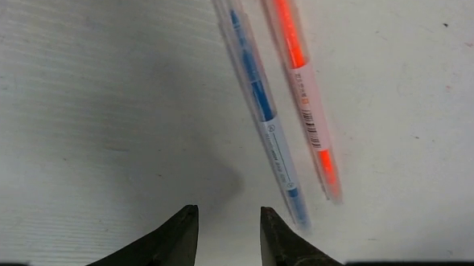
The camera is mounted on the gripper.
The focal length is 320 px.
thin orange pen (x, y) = x=298, y=70
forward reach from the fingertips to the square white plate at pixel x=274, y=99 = No square white plate in view
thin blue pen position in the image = x=261, y=110
